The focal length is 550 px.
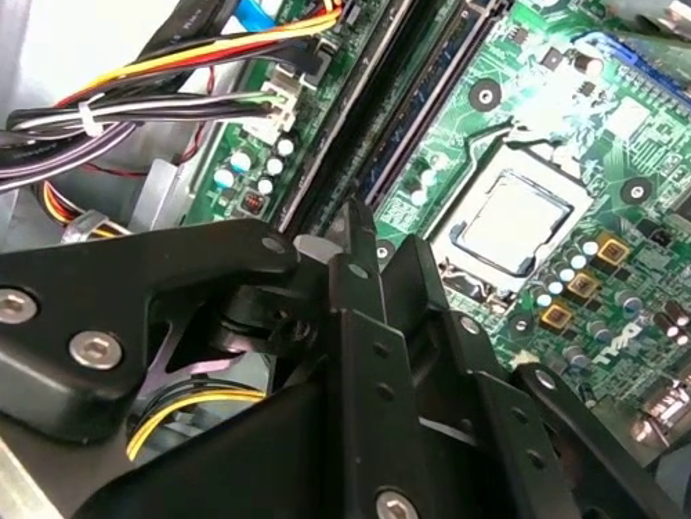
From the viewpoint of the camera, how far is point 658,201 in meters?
0.22

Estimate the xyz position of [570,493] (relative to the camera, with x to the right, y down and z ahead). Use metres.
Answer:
(0.034, 0.035, 0.081)

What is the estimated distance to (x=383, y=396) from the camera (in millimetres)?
83

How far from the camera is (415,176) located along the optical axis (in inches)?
8.73

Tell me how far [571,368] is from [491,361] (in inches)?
6.64

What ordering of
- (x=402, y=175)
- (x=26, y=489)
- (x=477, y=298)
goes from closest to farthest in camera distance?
(x=26, y=489), (x=402, y=175), (x=477, y=298)

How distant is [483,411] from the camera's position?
0.09 metres

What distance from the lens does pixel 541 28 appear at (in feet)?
0.64

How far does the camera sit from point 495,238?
22.7 cm

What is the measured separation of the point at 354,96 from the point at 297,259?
92 millimetres

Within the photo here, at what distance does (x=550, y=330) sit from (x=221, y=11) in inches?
7.60

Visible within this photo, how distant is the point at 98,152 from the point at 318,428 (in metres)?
0.13

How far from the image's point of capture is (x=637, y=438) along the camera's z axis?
25.8 centimetres

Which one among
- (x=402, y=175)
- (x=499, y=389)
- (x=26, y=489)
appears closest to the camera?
(x=26, y=489)

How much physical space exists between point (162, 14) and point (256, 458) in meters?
0.19

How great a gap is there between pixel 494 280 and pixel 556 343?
5.2 centimetres

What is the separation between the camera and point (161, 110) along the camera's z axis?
0.525 ft

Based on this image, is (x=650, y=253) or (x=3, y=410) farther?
(x=650, y=253)

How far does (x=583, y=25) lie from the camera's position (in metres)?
0.20

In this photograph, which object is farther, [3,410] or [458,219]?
[458,219]

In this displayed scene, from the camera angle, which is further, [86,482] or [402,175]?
[402,175]

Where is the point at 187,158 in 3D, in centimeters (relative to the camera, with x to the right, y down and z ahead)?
(-6.6, -4.2, 22.8)

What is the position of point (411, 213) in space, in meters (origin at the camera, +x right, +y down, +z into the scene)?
(0.027, -0.019, 0.229)
